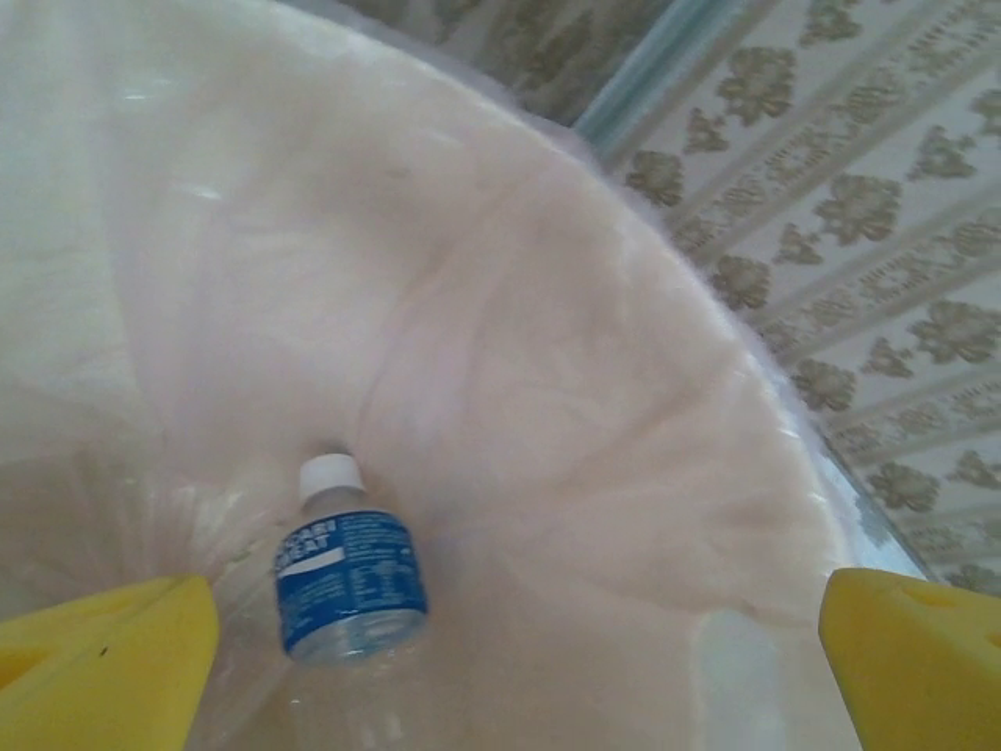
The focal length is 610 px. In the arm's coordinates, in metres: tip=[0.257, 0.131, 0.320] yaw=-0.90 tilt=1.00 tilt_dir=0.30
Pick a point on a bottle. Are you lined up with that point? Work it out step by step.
Bottle: pixel (352, 601)
Going straight down, the gripper lands at: (262, 651)
Error right in the picture ≈ 0.019 m
Error up in the picture ≈ 0.016 m
Picture right, in the arm's axes = (cos(yaw), sin(yaw)) = (cos(-0.90), sin(-0.90)) = (0.622, -0.783)
Picture up, in the arm's axes = (-sin(yaw), cos(yaw)) = (0.783, 0.622)
Move = error right × picture right + error up × picture up = 0.019 × (0.622, -0.783) + 0.016 × (0.783, 0.622) = (0.024, -0.005) m
New position = tip + move = (0.257, 0.131) + (0.024, -0.005) = (0.281, 0.126) m
Distance to move = √(0.024² + (-0.005)²) = 0.025 m
Lined up (within 0.02 m)? 0.025 ≥ 0.02, so no
